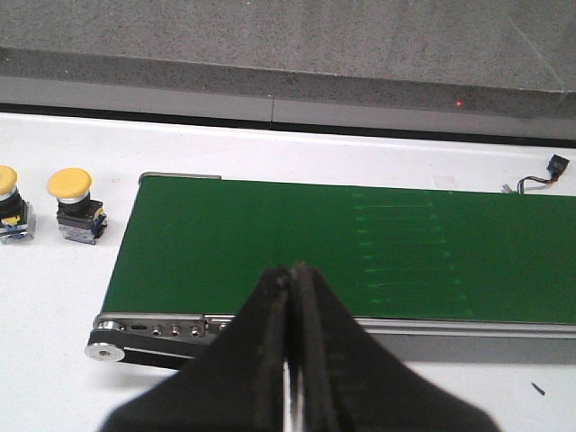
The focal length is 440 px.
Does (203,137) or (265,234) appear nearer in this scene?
(265,234)

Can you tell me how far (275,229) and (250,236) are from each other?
2.4 centimetres

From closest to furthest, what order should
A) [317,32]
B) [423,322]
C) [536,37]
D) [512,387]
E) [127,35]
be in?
[423,322]
[512,387]
[127,35]
[317,32]
[536,37]

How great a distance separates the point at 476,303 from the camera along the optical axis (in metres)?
0.365

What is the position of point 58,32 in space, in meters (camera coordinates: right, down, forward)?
(-0.285, -0.201, 0.549)

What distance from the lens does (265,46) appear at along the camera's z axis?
1.898 ft

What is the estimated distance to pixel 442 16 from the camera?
0.708 metres

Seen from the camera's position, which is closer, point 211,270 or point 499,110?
point 211,270

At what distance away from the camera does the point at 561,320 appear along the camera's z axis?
361mm

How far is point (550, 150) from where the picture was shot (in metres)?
0.638

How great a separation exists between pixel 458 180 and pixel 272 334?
1.792 feet

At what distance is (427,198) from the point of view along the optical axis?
1.456 feet

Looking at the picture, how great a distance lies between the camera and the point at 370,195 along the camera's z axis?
440 millimetres

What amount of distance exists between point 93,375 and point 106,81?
1.164ft

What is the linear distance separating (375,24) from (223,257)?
458 millimetres

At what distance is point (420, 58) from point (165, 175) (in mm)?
380

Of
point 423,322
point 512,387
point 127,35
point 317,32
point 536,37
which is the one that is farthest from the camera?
point 536,37

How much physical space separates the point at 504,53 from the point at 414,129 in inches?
6.61

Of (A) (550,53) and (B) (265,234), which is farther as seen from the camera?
(A) (550,53)

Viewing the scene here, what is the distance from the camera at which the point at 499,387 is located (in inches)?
15.38

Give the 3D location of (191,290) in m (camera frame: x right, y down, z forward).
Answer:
(-0.077, 0.074, 0.349)

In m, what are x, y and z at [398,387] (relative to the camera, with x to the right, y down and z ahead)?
(0.015, 0.027, 0.063)

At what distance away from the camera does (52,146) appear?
0.548 metres
